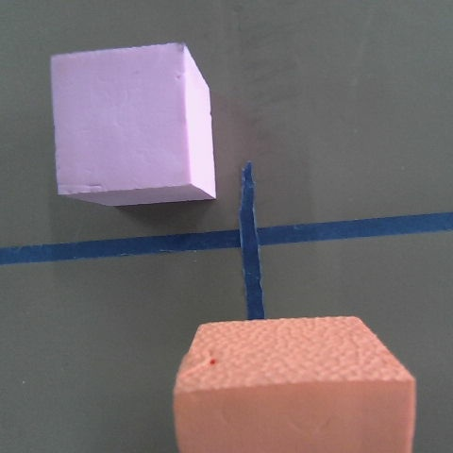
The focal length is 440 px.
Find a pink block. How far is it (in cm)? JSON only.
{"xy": [135, 123], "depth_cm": 18.8}
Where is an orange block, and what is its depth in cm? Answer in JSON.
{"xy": [294, 381], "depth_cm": 10.0}
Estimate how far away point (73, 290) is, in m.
0.25
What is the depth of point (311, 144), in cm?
24.2
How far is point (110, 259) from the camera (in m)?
0.25
